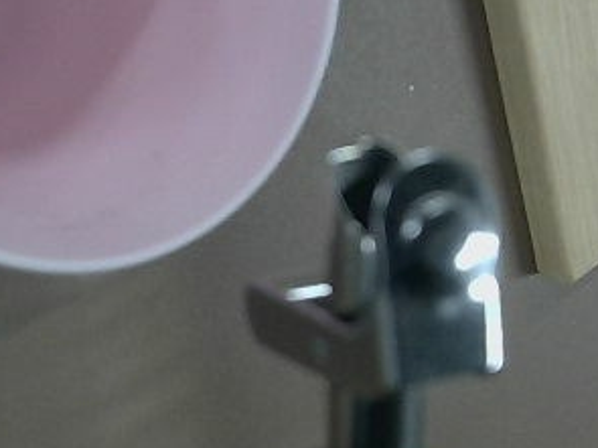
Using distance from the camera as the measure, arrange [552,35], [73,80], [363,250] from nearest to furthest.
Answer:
[363,250], [73,80], [552,35]

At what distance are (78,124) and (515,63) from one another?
0.195m

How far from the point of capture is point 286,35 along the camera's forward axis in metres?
0.144

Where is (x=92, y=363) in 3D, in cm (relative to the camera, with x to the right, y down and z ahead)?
(-5.9, 4.0, 26.4)

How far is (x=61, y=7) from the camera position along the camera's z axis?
18.1 centimetres

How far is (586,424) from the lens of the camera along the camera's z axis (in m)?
0.409

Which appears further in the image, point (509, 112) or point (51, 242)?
point (509, 112)

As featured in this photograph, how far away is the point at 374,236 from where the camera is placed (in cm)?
12.2

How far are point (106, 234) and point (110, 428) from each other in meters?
0.153

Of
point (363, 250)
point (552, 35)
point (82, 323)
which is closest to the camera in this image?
point (363, 250)

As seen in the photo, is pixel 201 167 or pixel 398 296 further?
pixel 201 167

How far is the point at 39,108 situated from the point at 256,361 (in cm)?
14.3

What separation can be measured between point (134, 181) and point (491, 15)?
0.203 metres

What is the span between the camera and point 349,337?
5.04 inches

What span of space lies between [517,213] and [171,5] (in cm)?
22.0

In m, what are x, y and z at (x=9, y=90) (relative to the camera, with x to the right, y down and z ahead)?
(-0.055, -0.025, 0.180)

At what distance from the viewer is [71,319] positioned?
10.14 inches

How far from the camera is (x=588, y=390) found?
1.326 ft

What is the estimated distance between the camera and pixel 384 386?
0.126 m

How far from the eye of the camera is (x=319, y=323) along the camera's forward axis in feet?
0.439

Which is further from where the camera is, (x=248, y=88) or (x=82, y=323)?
(x=82, y=323)

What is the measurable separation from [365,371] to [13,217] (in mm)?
55

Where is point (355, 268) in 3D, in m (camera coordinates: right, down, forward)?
(0.007, 0.006, 0.124)
